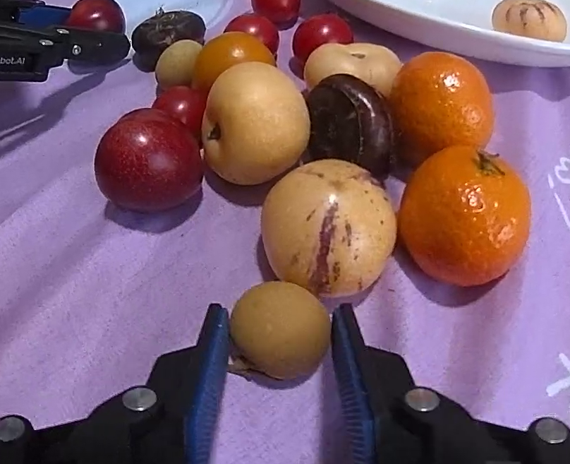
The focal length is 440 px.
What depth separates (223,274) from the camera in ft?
0.50

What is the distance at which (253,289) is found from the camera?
125mm

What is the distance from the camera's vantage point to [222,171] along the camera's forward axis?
0.532ft

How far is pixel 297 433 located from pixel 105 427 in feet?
0.22

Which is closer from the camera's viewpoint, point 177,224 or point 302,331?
point 302,331

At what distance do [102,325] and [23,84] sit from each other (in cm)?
19.6

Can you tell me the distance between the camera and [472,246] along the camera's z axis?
0.12m

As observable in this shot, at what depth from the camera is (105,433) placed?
6.7cm

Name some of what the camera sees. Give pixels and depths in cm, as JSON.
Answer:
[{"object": "striped melon", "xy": [329, 226], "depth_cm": 12.6}, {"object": "small brown longan", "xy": [279, 337], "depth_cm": 11.4}]

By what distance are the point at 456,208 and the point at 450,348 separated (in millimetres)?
46

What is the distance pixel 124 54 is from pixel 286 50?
0.313 ft

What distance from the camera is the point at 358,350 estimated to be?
97 millimetres

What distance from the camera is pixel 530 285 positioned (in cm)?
14.2

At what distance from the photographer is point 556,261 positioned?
0.482 feet

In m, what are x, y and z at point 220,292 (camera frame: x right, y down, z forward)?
(-0.022, 0.021, 0.149)

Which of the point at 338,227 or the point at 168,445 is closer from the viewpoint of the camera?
the point at 168,445

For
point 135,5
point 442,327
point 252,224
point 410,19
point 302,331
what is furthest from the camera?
point 135,5

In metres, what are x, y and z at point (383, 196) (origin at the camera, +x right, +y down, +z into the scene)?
(0.032, -0.011, 0.137)
